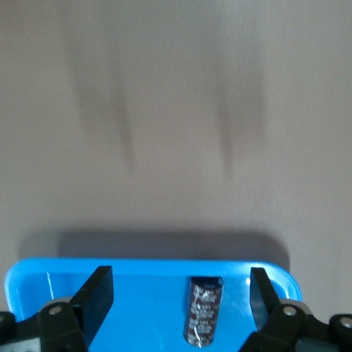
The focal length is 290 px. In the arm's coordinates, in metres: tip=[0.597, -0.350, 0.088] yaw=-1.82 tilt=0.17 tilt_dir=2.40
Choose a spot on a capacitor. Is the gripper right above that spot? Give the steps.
Capacitor: at (204, 309)
Where the gripper would land: (196, 223)
Gap right in the image: about 0.008 m
Gap up in the image: about -0.067 m
Image right, in the arm's axes = (cos(yaw), sin(yaw)) = (cos(-1.82), sin(-1.82)) = (-0.247, -0.969)
Image up, in the arm's axes = (-sin(yaw), cos(yaw)) = (0.969, -0.247)
Move = gap right * image right + gap up * image up = 0.008 * (-0.247, -0.969) + (-0.067) * (0.969, -0.247) = (-0.067, 0.009) m
Goal = tip + move = (0.597, -0.350) + (-0.067, 0.009) = (0.530, -0.341) m
Distance to move = sqrt((-0.067)^2 + 0.009^2) = 0.068 m
Lined up (within 0.02 m)? 0.068 >= 0.02, so no
